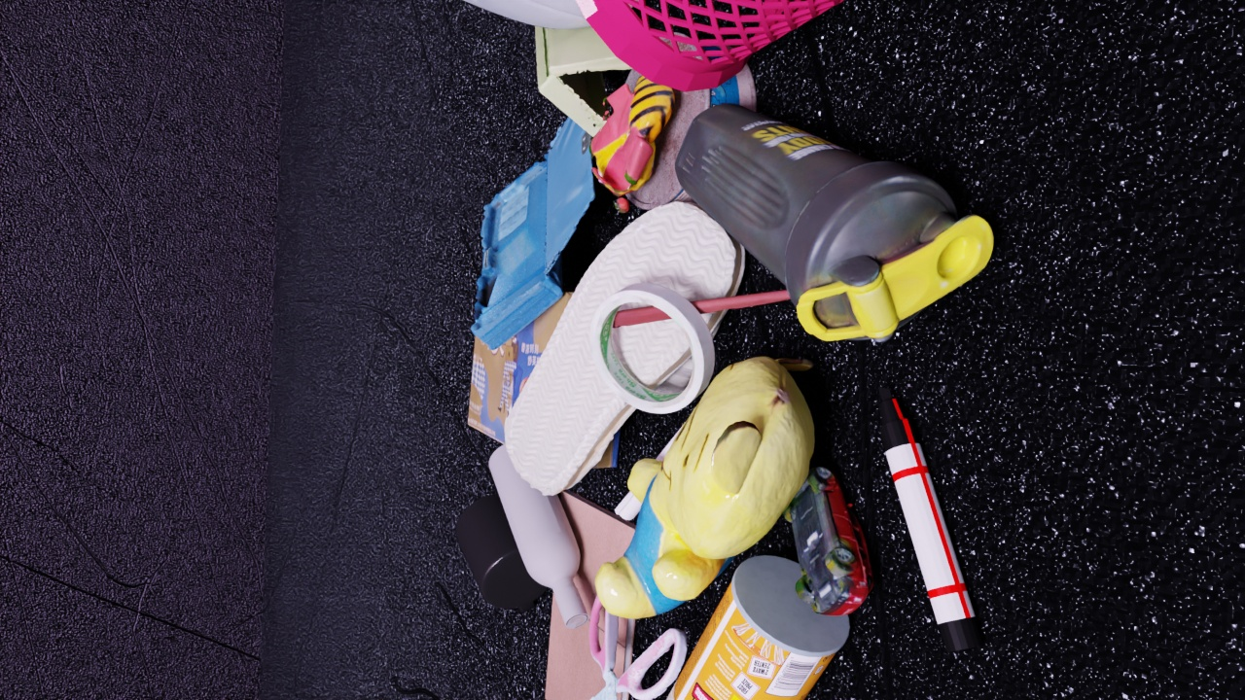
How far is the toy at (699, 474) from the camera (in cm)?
57.7
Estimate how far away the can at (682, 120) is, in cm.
67.9
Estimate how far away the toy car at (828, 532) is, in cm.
53.4
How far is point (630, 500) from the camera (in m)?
0.704
